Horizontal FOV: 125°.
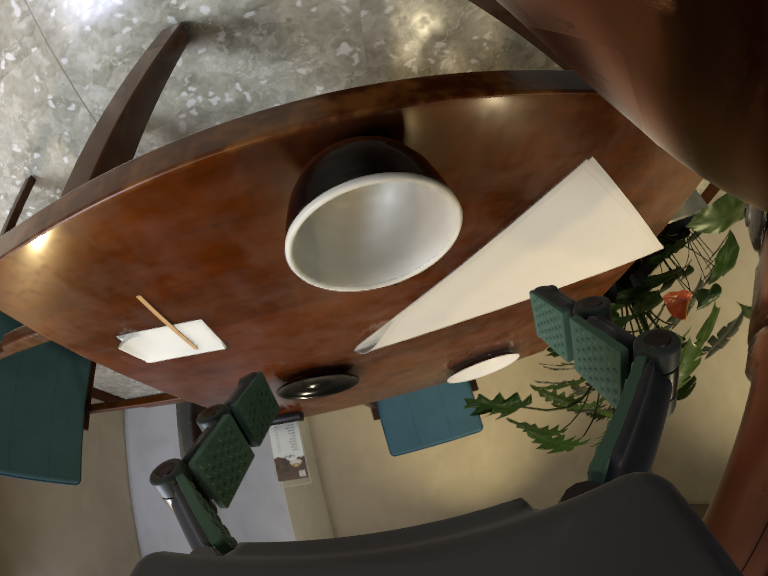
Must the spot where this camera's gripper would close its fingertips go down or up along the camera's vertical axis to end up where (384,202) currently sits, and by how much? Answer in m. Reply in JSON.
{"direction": "up", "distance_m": 0.094}

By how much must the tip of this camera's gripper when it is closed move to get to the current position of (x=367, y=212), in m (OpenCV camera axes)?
(-0.019, -0.087, 0.081)

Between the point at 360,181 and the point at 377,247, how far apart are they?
0.323 ft

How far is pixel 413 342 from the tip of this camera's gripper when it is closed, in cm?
41.9

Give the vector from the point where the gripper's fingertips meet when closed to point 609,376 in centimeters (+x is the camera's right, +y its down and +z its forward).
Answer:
(6.6, -0.4, -7.2)

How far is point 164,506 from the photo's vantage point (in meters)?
2.23

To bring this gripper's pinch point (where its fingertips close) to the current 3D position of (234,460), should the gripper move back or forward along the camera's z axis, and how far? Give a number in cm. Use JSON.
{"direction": "back", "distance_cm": 4.6}

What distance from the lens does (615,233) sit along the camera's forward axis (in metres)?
0.41

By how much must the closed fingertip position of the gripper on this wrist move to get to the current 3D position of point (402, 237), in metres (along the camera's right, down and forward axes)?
(0.006, -0.068, 0.077)

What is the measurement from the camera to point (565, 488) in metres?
3.08

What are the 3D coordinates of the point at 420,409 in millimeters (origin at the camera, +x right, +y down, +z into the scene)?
(173, 575, 1586)

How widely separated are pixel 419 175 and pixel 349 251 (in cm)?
9.8

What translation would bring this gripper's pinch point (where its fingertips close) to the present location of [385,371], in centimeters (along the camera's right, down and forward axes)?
(-0.4, 13.7, 53.5)

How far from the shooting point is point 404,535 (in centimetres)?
4.5

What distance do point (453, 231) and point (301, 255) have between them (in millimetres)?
93

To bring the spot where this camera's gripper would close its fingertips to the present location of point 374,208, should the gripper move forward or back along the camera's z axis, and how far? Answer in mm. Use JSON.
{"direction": "forward", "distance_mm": 81}

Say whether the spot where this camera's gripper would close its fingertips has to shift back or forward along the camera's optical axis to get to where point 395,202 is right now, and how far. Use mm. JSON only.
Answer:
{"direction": "forward", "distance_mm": 75}

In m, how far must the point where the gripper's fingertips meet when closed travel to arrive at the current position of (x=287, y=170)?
0.14

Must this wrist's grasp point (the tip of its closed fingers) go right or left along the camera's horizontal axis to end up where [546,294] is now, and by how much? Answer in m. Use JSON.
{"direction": "right", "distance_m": 0.065}

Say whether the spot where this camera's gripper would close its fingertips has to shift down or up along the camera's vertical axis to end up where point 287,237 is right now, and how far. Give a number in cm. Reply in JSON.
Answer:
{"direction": "up", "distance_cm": 5.9}
